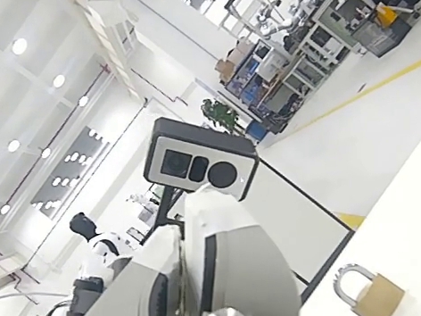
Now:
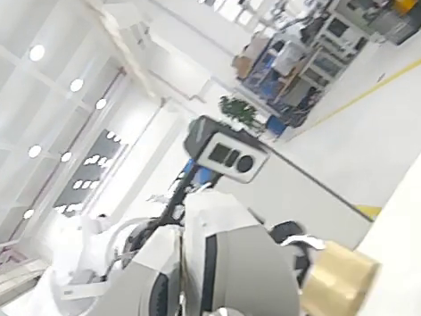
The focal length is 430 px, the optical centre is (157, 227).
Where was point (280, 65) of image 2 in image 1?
[263, 71]
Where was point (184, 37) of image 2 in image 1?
[169, 39]
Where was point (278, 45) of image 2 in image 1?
[262, 51]
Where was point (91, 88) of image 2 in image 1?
[73, 85]
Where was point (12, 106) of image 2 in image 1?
out of view
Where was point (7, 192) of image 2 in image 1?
out of view
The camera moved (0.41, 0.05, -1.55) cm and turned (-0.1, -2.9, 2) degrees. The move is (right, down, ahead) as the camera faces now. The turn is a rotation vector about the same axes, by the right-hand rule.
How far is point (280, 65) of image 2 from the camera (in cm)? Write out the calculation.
Same point in image 1: (263, 71)
Lens distortion: small
Corrected for the turn = (263, 71) rotated by (0.1, 2.9, -2) degrees = (281, 64)
Shift in x = 281 - 280 = 1 px, too small to triangulate
Depth ≈ 595.6 cm
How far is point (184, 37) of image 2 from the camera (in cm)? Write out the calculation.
Same point in image 1: (169, 39)
Lens distortion: small
Corrected for the turn = (169, 39) rotated by (0.1, 2.9, -2) degrees = (184, 37)
Shift in x = 184 - 184 = 0 px, too small to triangulate
Depth ≈ 513.0 cm
